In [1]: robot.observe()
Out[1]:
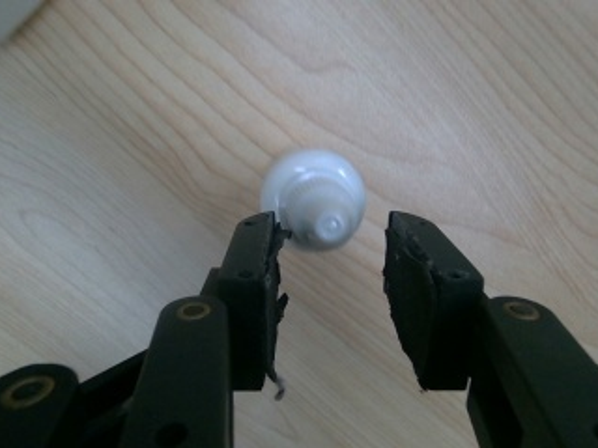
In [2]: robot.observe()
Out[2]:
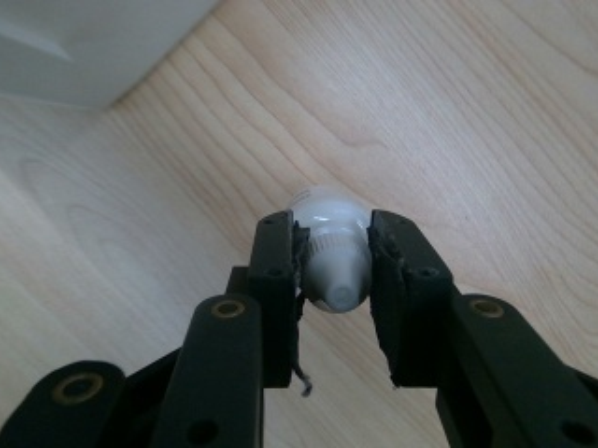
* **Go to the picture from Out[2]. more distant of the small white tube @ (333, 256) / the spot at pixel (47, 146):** The spot at pixel (47, 146).
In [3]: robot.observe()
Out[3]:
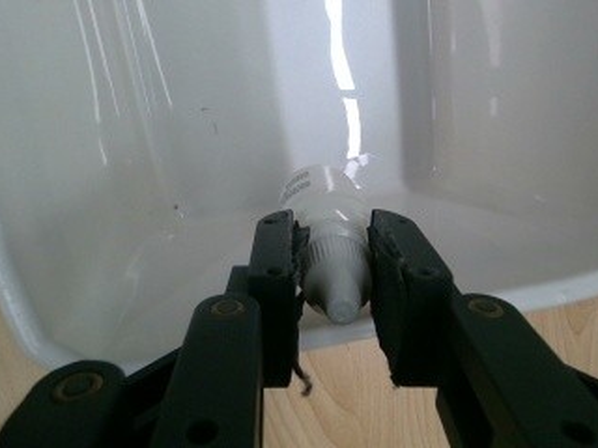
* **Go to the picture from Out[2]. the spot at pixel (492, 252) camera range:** 0.193 meters.
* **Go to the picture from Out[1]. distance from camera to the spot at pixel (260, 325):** 0.076 meters.
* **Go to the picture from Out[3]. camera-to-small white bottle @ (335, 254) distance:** 0.096 meters.
